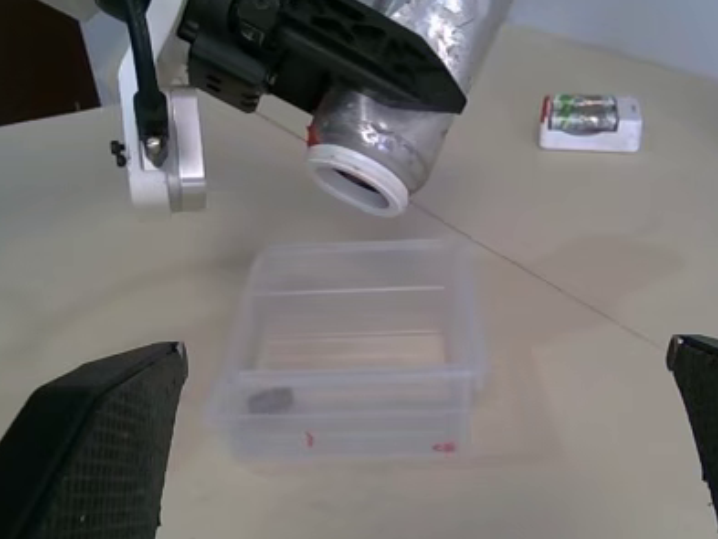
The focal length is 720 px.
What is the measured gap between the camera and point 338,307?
0.358 meters

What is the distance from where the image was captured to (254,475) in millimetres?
268

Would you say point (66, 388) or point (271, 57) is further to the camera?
point (271, 57)

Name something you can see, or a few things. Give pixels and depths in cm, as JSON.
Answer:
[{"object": "box", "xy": [353, 346], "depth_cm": 33.5}, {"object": "lidless jar", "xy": [441, 0], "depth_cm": 28.7}]

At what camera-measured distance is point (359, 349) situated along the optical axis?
33.2 cm

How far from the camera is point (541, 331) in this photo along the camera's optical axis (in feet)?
1.110

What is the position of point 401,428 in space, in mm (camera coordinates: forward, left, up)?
(274, -16, -61)

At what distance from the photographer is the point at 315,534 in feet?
0.790

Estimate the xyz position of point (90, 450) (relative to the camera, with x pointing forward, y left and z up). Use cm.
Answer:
(7.1, 2.6, -1.8)

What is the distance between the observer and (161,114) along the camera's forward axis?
0.246m

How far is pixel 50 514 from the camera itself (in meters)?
0.062

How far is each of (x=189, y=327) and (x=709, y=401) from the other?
0.299 m

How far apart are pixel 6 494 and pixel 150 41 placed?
0.689 ft

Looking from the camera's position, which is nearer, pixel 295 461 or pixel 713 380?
pixel 713 380

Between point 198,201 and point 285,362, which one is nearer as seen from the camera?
point 198,201

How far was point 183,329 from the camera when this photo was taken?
359 mm

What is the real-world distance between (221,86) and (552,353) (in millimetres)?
180

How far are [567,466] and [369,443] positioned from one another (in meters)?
0.074
